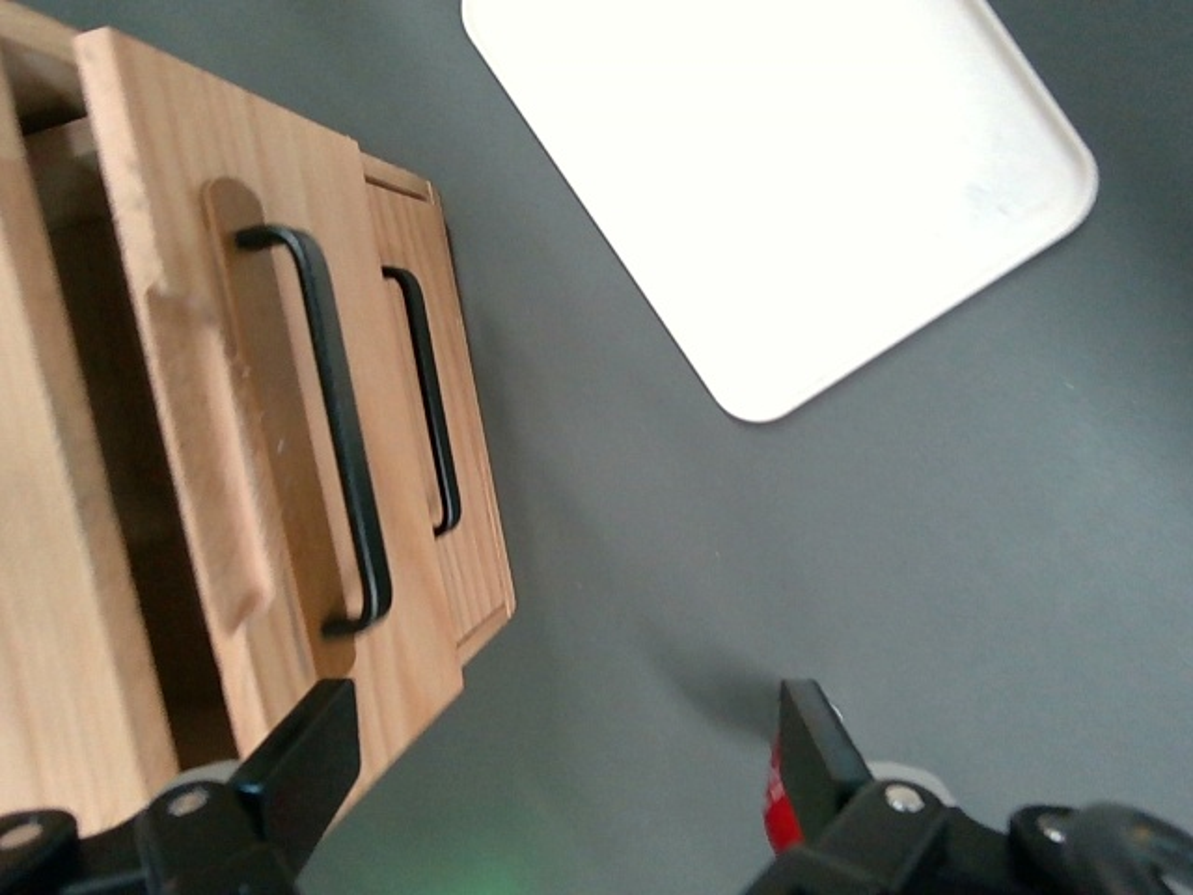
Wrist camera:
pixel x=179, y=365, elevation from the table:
314 mm
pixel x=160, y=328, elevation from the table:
318 mm
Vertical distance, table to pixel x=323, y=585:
277 mm
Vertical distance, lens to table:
524 mm
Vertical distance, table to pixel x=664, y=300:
0 mm
